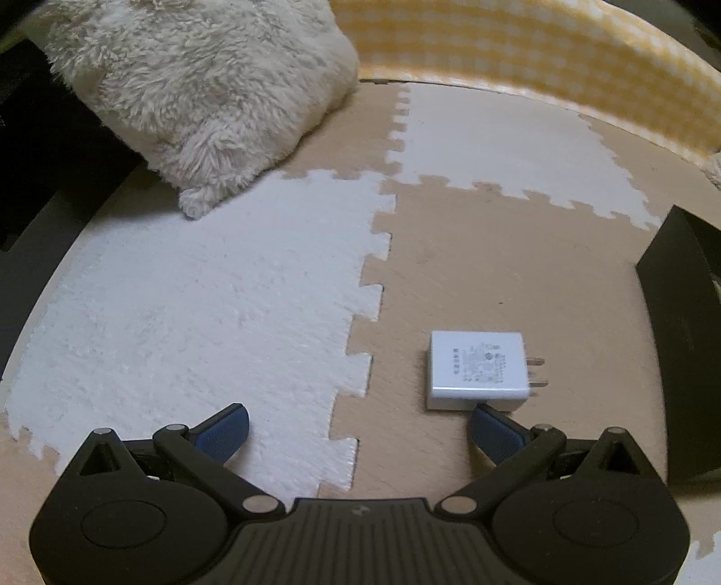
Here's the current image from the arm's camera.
the white plug adapter at pixel (x=477, y=371) vs the fluffy cream cushion at pixel (x=203, y=85) nearer: white plug adapter
Euclidean distance the fluffy cream cushion at pixel (x=203, y=85) to the white plug adapter at pixel (x=477, y=371) (centimetres): 26.9
distance between the surface at (x=85, y=347) and the surface at (x=533, y=342) (centimetres): 30.3
farther item, the surface at (x=246, y=70) vs the surface at (x=480, y=51): surface at (x=480, y=51)
depth reading for the surface at (x=533, y=342) (centimetres): 17.4
